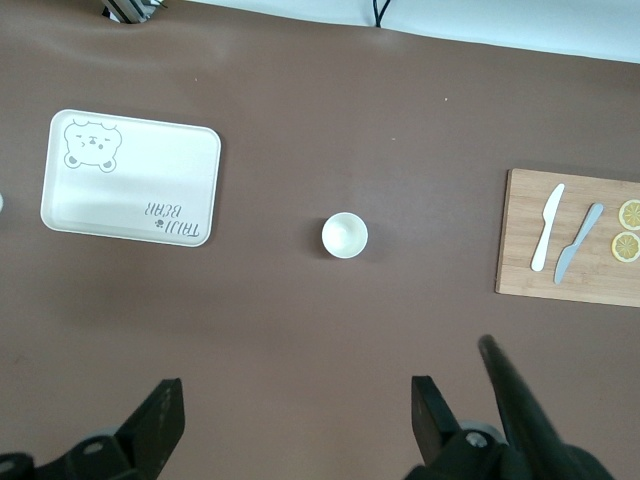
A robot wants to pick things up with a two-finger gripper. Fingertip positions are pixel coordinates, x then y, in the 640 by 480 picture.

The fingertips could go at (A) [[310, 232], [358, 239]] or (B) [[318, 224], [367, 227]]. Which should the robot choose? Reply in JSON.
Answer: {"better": "B", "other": "finger_hits_object"}

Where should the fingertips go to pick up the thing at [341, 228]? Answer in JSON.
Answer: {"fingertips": [[341, 209], [343, 261]]}

